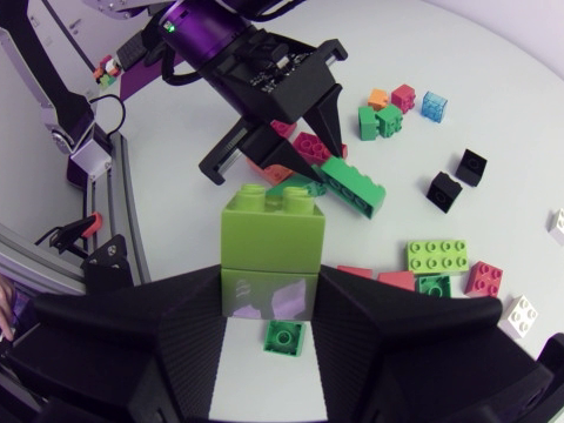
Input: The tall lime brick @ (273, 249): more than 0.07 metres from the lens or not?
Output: Yes.
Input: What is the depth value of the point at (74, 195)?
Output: About 1.512 metres.
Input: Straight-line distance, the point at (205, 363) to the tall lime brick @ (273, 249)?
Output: About 0.042 metres.
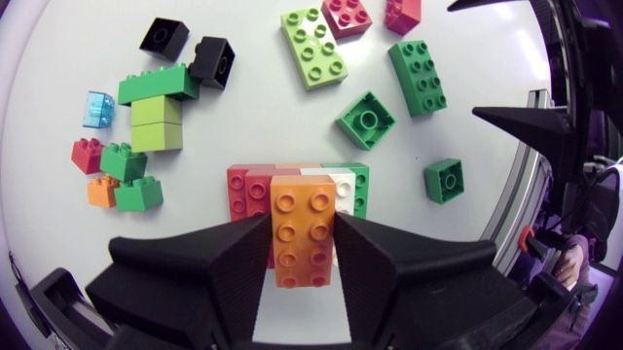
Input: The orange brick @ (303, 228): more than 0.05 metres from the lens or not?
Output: Yes.
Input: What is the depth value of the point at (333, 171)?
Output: About 0.131 metres.
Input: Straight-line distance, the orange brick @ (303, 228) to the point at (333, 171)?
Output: About 0.041 metres.
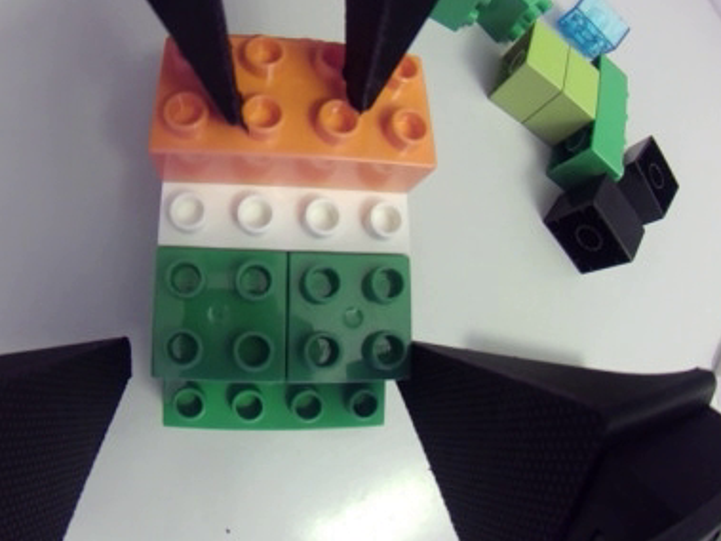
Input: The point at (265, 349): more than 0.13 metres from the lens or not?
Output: No.
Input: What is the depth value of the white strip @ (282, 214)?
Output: About 0.101 metres.
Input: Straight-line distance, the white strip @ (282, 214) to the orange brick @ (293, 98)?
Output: About 0.028 metres.
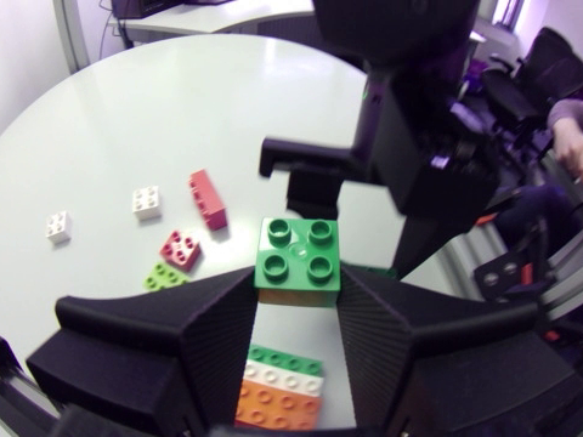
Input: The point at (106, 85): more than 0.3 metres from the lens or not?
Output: Yes.
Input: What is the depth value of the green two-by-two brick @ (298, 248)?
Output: About 0.106 metres.
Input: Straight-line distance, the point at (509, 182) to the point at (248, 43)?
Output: About 1.814 metres.
